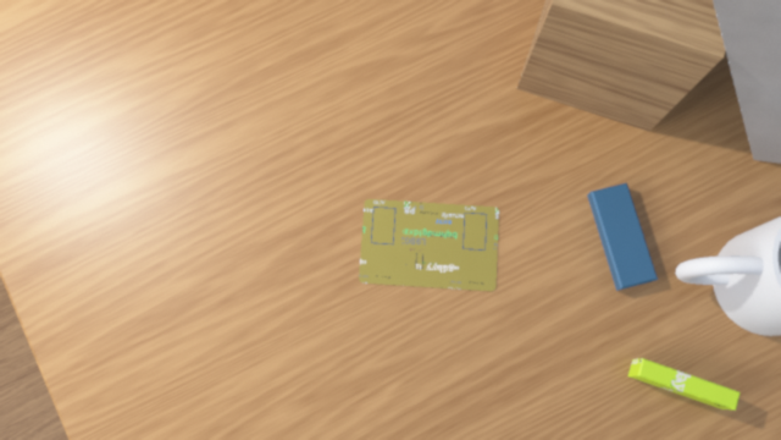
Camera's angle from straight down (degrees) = 12
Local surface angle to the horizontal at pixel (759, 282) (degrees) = 90
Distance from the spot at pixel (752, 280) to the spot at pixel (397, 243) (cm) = 20.7
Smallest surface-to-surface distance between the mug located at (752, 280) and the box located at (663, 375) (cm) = 4.1
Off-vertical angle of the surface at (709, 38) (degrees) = 90
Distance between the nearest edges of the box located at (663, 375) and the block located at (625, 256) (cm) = 4.3
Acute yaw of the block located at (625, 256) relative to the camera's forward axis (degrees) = 13
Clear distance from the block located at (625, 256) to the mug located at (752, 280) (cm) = 1.5
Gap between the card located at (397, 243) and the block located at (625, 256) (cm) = 5.8
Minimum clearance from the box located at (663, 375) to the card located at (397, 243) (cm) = 9.4
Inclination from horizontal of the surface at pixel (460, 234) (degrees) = 0
